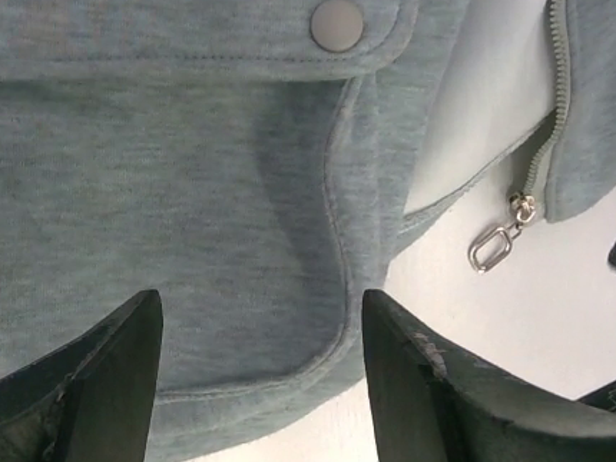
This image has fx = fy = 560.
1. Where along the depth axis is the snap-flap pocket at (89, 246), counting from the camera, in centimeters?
18.0 centimeters
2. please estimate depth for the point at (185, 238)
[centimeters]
19.5 centimeters
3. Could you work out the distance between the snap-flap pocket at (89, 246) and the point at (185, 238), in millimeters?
33 millimeters
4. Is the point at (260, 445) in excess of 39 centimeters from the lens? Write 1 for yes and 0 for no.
0
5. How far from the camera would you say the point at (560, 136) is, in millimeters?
257 millimeters
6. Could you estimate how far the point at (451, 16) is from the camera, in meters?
0.185 meters
